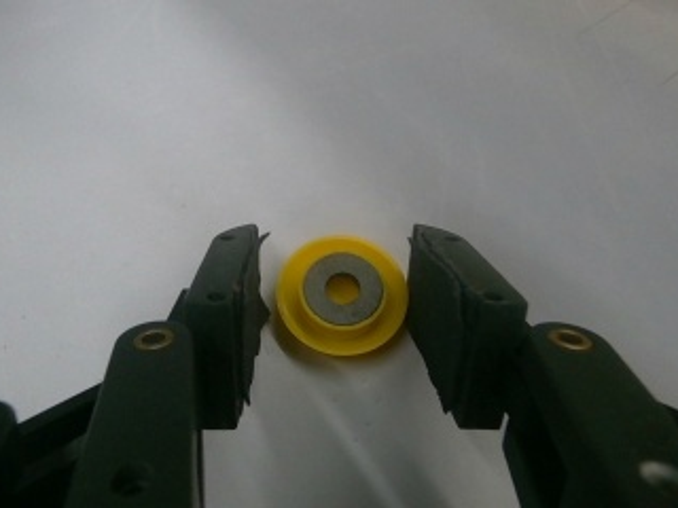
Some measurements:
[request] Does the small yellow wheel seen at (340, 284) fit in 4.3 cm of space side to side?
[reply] yes
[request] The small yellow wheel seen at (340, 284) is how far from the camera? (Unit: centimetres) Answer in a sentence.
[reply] The small yellow wheel seen at (340, 284) is at a depth of 10.5 cm.
